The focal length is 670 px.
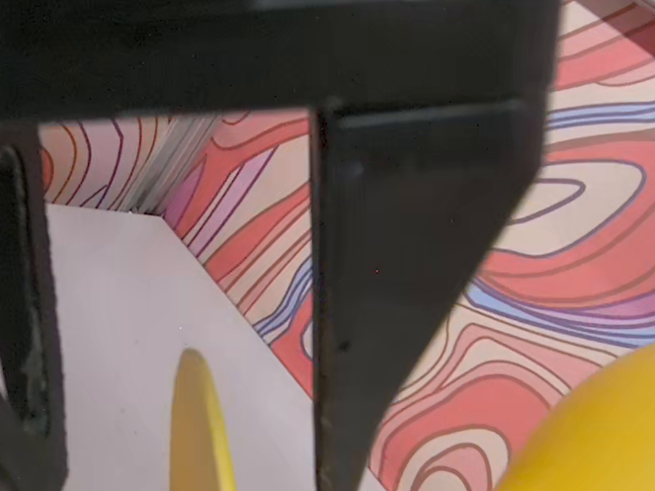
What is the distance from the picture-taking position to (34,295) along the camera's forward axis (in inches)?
4.56

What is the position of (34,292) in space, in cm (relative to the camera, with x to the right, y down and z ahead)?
(-5.5, 0.8, 11.6)

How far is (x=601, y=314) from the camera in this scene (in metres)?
0.614

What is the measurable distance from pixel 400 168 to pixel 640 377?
0.096 metres

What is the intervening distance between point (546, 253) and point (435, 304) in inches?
23.05

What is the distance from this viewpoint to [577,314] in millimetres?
621

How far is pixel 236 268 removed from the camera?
29.90 inches

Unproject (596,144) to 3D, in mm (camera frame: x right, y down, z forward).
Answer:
(228, -81, 624)

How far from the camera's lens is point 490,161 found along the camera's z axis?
0.064 metres

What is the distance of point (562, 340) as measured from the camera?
62.4 cm

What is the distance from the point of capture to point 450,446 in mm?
653

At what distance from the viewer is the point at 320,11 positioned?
0.185ft

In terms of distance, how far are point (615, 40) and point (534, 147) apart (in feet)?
2.040

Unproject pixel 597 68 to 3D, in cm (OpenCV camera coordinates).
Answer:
(22.9, -14.4, 62.7)

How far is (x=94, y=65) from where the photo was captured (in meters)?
0.056

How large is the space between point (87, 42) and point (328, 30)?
0.81 inches
